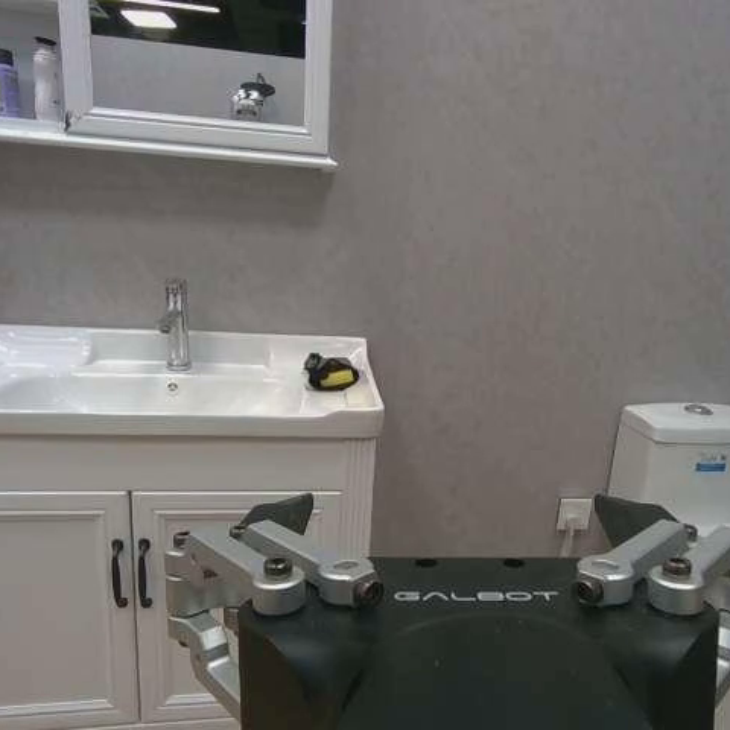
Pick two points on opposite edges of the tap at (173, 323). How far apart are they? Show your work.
Actual size ≈ 19.5 cm
Edges: (171, 278), (176, 369)
Size in pixels = √((176 - 171)² + (369 - 278)²) = 91 px
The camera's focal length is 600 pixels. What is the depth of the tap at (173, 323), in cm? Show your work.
Distance = focal length × actual size / size in pixels = 600 × 19.5 / 91 = 128.6 cm
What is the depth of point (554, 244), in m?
1.44
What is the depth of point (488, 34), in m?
1.30
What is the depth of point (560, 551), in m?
1.64
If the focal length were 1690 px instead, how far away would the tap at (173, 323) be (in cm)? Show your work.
Distance = focal length × actual size / size in pixels = 1690 × 19.5 / 91 = 362.1 cm
